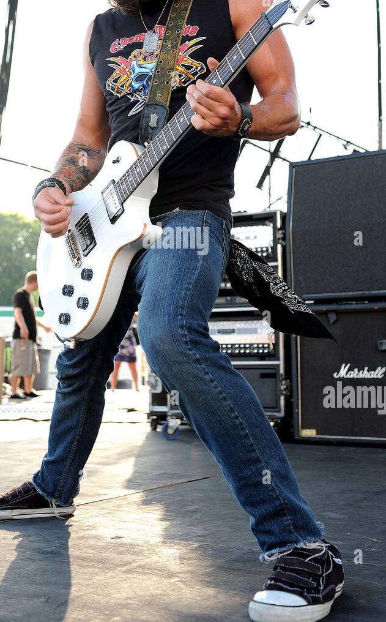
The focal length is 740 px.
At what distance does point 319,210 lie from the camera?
423 cm

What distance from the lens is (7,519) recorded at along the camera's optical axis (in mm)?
2184

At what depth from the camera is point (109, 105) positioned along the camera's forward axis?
2.00 meters

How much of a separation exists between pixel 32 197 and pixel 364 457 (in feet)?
7.59

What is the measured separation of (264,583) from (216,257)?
691 mm

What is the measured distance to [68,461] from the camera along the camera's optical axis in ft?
6.86

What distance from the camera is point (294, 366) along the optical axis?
169 inches

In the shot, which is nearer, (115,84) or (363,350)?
(115,84)

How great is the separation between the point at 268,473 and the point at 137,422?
4285 mm

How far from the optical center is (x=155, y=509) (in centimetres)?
237

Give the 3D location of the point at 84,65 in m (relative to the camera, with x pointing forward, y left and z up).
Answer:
(2.11, 0.32, 0.72)

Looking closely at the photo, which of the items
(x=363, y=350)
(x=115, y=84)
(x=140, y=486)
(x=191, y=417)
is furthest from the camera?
(x=363, y=350)

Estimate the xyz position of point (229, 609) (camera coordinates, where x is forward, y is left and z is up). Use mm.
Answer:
(1417, -67, -557)

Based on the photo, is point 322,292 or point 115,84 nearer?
point 115,84

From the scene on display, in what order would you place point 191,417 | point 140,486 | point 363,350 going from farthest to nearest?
point 363,350
point 140,486
point 191,417

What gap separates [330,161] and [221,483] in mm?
2105

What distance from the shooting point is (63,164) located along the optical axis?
2.07 meters

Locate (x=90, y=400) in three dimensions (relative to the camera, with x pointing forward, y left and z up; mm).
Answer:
(2065, 287, -247)

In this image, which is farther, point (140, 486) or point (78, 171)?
point (140, 486)

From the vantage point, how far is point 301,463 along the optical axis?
11.3 feet

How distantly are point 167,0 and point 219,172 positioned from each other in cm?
51

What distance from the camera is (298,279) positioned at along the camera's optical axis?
14.2 feet

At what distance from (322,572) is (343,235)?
9.51 ft
